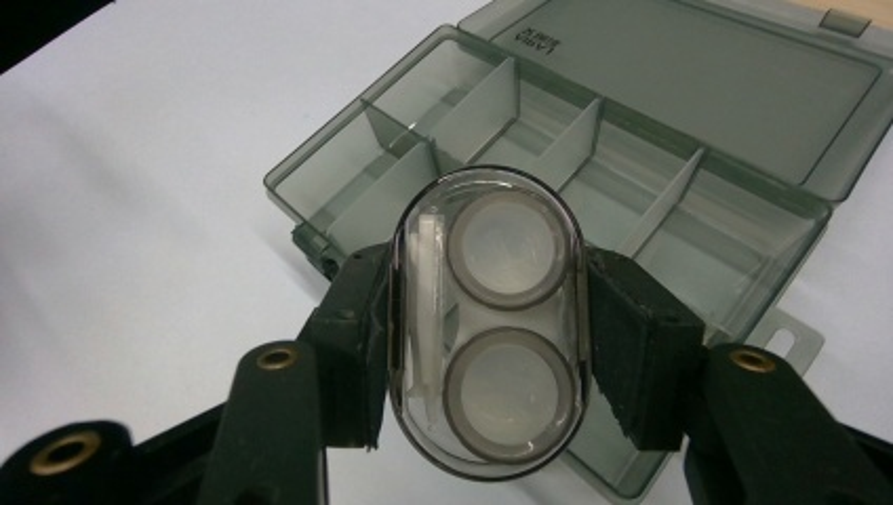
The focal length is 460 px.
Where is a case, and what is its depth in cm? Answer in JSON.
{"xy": [696, 112], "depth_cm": 23.3}
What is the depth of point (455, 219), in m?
0.08
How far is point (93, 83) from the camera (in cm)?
33.9
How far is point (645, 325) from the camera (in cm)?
6.7
